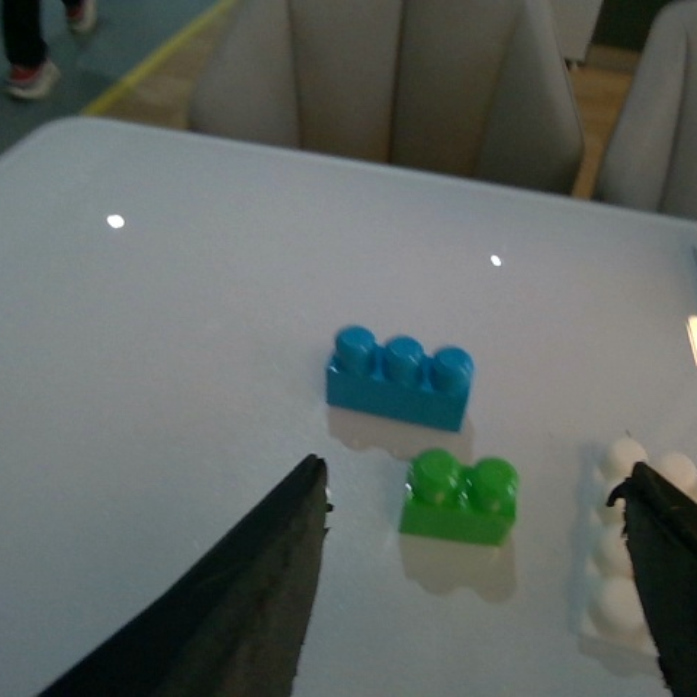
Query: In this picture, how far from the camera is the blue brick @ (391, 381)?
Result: approximately 373 millimeters
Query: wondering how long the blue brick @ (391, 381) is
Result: approximately 93 millimeters
